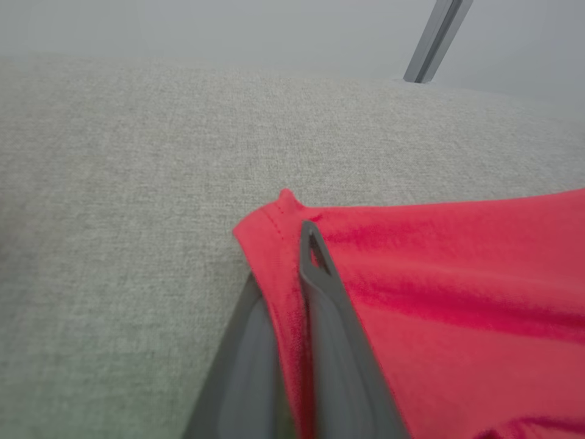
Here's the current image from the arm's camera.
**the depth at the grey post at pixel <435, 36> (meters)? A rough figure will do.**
Approximately 0.48 meters

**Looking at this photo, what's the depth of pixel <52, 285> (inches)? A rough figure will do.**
Approximately 4 inches

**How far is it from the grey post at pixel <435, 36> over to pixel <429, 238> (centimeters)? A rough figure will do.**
Approximately 51 centimeters

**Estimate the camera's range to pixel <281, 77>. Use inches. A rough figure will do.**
Approximately 8 inches

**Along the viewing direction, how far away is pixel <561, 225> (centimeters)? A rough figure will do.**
Approximately 14 centimeters

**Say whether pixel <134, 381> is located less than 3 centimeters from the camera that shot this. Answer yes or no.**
No

